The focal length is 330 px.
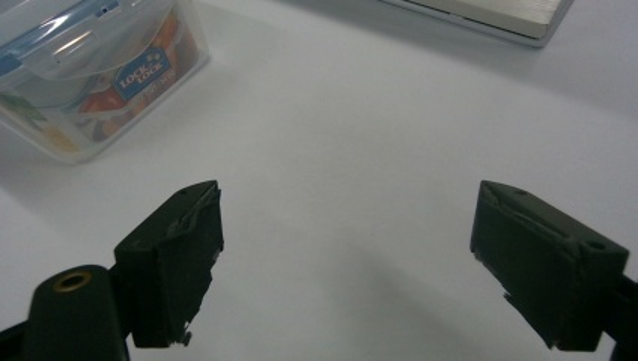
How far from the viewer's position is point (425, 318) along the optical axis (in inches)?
5.36

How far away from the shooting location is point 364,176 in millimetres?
172

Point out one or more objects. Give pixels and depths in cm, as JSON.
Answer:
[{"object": "container", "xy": [82, 68], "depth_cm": 15.1}]

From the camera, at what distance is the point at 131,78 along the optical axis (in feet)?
0.582

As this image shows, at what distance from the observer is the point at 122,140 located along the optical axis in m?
0.190

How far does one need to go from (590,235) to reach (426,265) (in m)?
0.087

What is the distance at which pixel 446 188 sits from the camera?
6.56 inches

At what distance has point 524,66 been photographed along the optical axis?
206 millimetres

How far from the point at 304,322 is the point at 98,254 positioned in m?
0.104

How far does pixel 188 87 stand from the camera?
211 millimetres

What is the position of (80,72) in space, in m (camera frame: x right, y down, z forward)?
(-0.111, -0.050, 0.152)

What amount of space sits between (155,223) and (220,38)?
206mm

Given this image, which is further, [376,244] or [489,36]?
[489,36]

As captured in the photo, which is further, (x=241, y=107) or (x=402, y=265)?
(x=241, y=107)

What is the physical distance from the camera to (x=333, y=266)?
0.488 ft

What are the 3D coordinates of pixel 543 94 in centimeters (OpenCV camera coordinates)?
(13.5, -5.1, 19.4)

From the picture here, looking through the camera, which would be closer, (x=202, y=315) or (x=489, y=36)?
(x=202, y=315)

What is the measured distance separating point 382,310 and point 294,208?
63 millimetres
